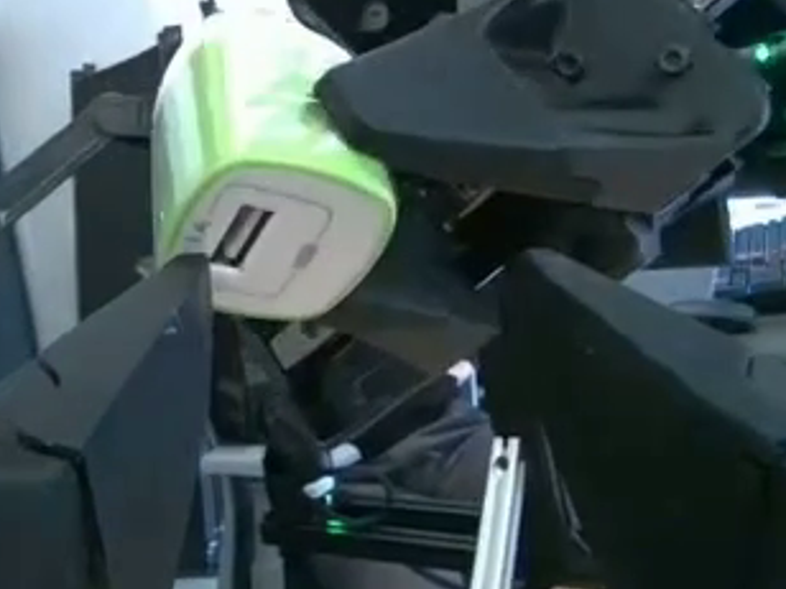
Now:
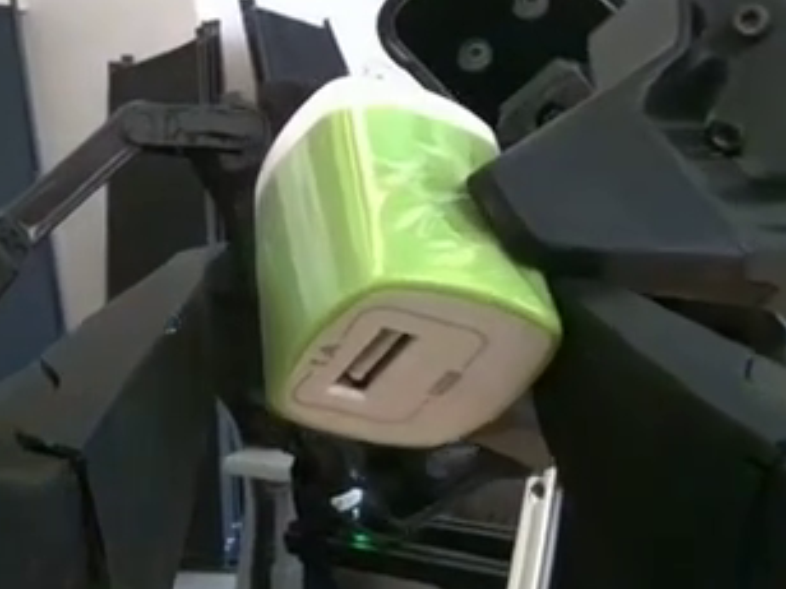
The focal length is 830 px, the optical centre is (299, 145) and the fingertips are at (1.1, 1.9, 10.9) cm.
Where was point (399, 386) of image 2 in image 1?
[267, 261]
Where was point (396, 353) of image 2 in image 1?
[260, 229]
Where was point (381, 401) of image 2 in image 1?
[254, 276]
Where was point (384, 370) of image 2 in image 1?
[252, 247]
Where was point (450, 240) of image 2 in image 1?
[299, 132]
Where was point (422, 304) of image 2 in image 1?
[272, 181]
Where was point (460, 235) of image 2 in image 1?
[308, 129]
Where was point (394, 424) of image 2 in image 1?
[269, 298]
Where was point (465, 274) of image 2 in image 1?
[309, 156]
